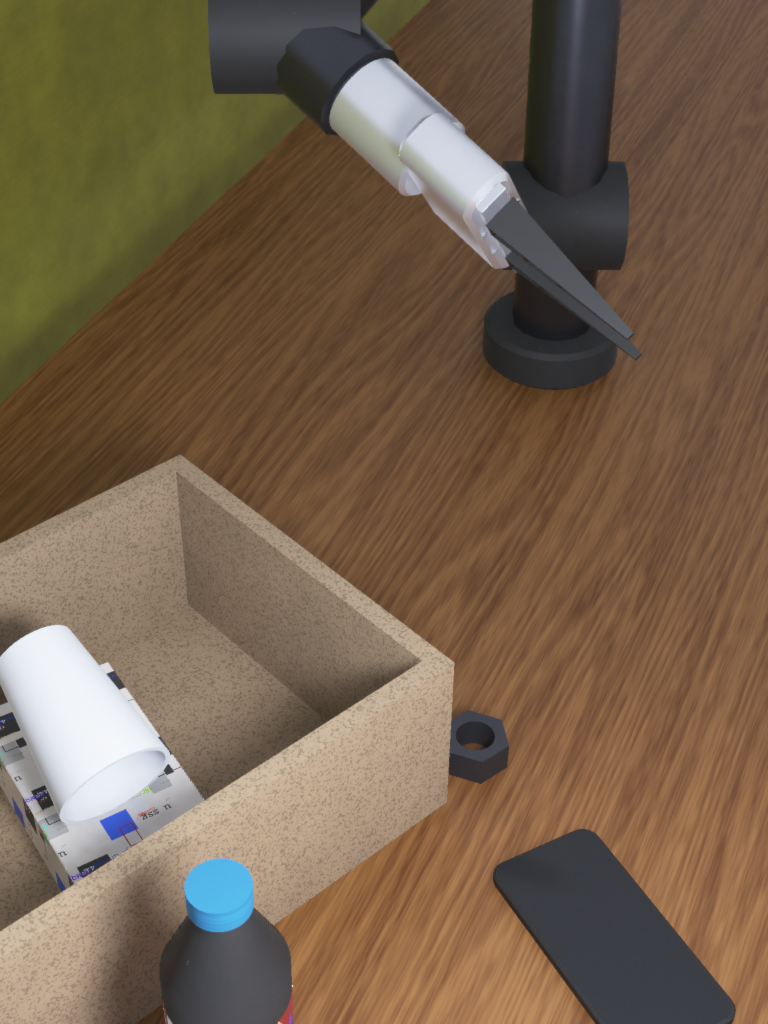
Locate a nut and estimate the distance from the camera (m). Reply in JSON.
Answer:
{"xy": [480, 734], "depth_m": 1.028}

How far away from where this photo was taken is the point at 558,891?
36.80 inches

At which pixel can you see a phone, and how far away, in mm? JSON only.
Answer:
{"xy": [608, 936], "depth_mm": 911}

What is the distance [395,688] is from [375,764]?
0.047 m

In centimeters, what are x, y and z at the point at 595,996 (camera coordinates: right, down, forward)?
(11.5, 26.4, 88.1)

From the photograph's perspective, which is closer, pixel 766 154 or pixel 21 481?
pixel 21 481

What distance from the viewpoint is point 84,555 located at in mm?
1034

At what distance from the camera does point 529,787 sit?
1006 millimetres

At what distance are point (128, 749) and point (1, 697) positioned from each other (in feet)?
0.639

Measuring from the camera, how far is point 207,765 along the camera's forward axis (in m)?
1.013

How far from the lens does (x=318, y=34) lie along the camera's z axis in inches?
39.41

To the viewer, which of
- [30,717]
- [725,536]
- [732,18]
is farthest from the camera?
[732,18]

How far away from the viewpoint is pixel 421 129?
3.090ft

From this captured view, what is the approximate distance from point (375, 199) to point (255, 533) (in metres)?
0.667

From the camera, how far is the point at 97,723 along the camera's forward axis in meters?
0.889

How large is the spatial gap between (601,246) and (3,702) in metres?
0.575

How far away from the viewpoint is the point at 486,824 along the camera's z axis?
0.983 metres

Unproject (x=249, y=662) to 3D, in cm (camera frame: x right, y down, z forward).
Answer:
(-9.0, 10.1, 108.4)

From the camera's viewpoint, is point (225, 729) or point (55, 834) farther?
point (225, 729)
